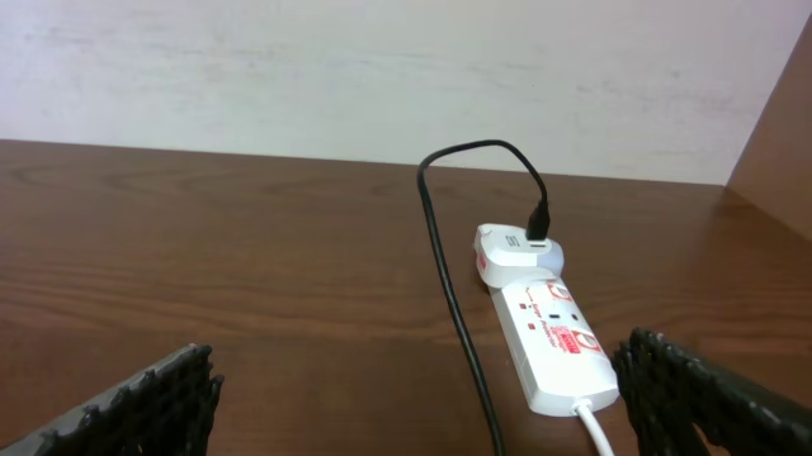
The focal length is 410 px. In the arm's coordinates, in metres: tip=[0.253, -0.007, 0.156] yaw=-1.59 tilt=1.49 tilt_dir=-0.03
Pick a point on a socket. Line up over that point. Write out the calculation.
Socket: pixel (557, 342)
Where the gripper would land: below the image
Error right in the image ~ 0.121 m
Error up in the image ~ 0.148 m
Image right, in the arm's axes = (cos(yaw), sin(yaw)) = (cos(-1.59), sin(-1.59)) = (-0.019, -1.000)
Image up, in the arm's axes = (-sin(yaw), cos(yaw)) = (1.000, -0.019)
Move = error right * image right + error up * image up = 0.121 * (-0.019, -1.000) + 0.148 * (1.000, -0.019) = (0.146, -0.124) m
New position = tip + move = (0.253, -0.007) + (0.146, -0.124) = (0.399, -0.131) m
Distance to move = sqrt(0.146**2 + (-0.124)**2) = 0.192 m
Lined up already (within 0.02 m)? 0.192 >= 0.02, so no
